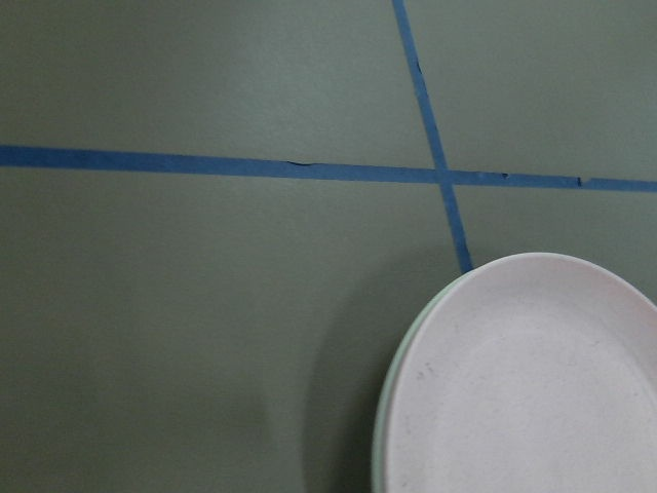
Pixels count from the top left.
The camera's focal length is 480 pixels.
the spot at (553, 274) distance to camera: 254 mm.
viewer distance to the spot at (239, 22): 277 mm.
the spot at (31, 383)-to-spot at (184, 140) depth gap: 56 mm.
depth of the spot at (505, 35): 366 mm.
measured depth of the spot at (250, 236): 238 mm.
range to the spot at (269, 389): 217 mm.
